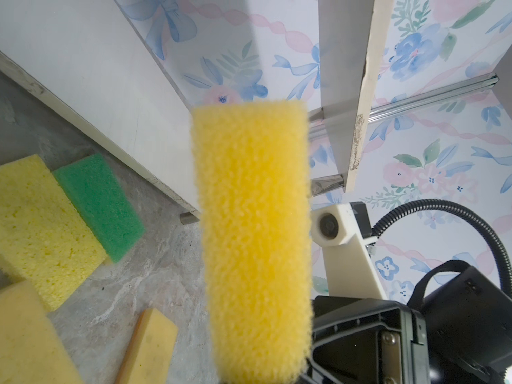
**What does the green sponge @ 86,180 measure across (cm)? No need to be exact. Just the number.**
6

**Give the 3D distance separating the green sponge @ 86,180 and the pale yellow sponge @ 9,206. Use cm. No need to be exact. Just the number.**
8

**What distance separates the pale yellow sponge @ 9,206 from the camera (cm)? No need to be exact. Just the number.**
19

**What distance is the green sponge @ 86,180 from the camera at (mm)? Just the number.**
263

